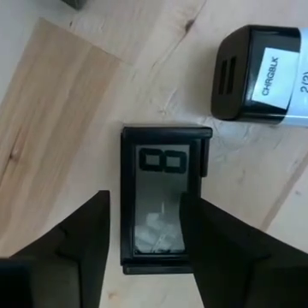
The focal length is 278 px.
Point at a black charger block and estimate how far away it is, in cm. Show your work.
Pixel: (286, 76)
Endpoints: (286, 124), (294, 27)
Apparent span = sqrt((294 - 286)**2 + (124 - 27)**2) = 97 px
Physical span ~ 3.1 cm
Distance from the camera = focal length * physical span / apparent span = 278 * 3.1 / 97 = 8.9 cm
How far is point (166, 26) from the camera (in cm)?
11.4
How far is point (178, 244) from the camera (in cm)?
11.6
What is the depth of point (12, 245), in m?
0.130
